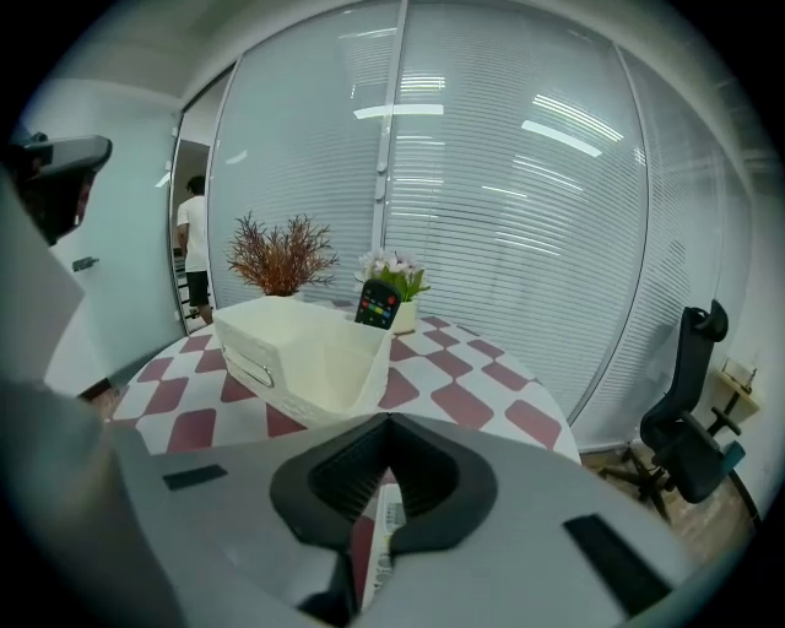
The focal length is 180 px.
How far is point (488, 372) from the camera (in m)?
0.320
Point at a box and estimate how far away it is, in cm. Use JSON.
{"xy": [307, 357], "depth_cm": 18.8}
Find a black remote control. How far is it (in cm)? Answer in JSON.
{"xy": [377, 302], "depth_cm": 20.7}
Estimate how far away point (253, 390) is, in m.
0.210
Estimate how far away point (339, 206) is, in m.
0.640
